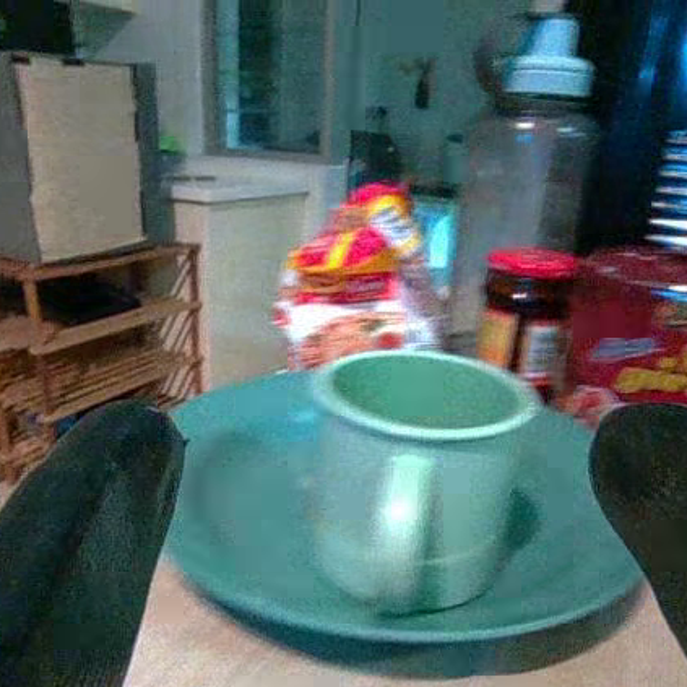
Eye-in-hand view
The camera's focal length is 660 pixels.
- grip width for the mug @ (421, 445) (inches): 2.7
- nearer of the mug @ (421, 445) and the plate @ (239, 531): mug
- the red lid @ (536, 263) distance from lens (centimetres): 40.4
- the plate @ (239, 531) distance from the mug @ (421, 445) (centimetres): 10.3
